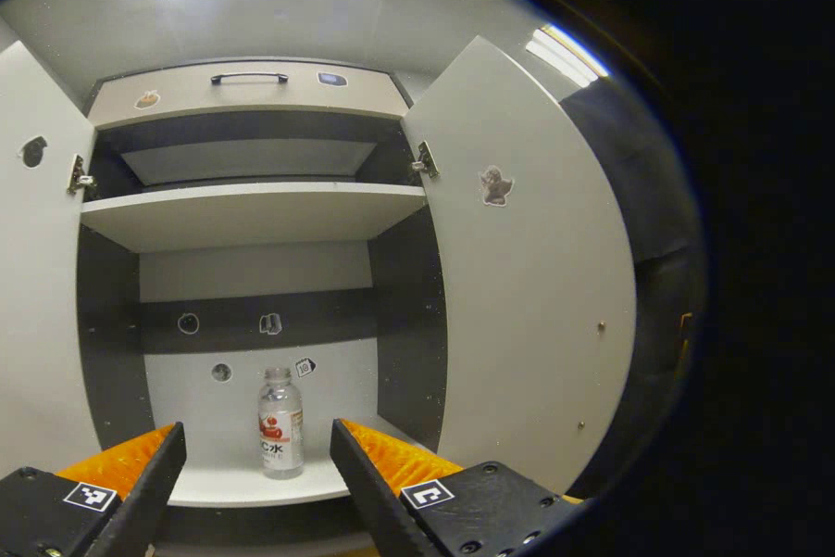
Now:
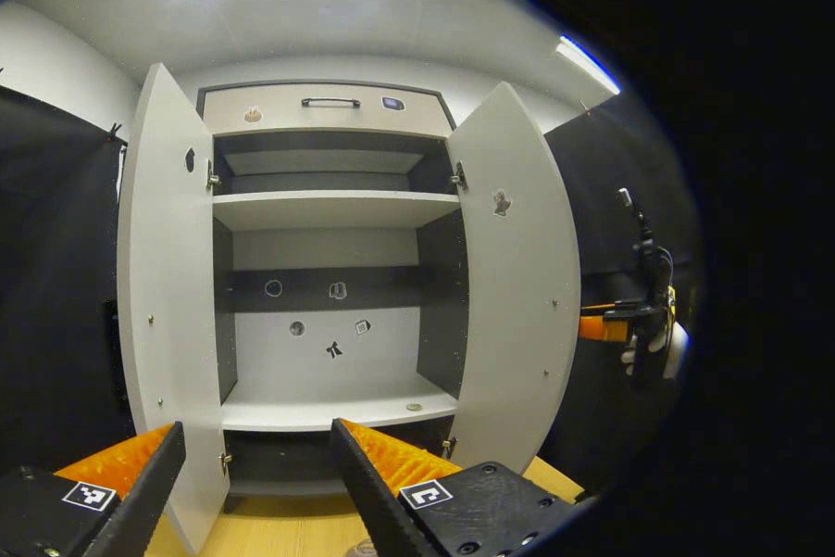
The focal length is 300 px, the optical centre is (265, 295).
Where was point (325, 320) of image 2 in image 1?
[257, 360]
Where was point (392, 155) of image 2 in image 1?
[334, 146]
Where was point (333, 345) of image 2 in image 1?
[269, 391]
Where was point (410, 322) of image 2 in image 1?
[366, 360]
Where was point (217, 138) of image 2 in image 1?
[101, 131]
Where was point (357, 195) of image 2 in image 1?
[278, 189]
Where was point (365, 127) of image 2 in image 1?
[294, 104]
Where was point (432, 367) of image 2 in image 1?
[399, 412]
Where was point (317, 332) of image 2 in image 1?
[248, 376]
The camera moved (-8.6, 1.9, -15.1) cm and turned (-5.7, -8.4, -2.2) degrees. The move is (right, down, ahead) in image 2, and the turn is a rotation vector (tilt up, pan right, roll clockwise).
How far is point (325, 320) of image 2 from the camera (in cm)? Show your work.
Match in image 1: (257, 360)
Lens distortion: too large to triangulate
Estimated depth ≈ 72.8 cm
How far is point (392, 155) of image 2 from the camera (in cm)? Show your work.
Match in image 1: (334, 146)
Lens distortion: too large to triangulate
Estimated depth ≈ 55.5 cm
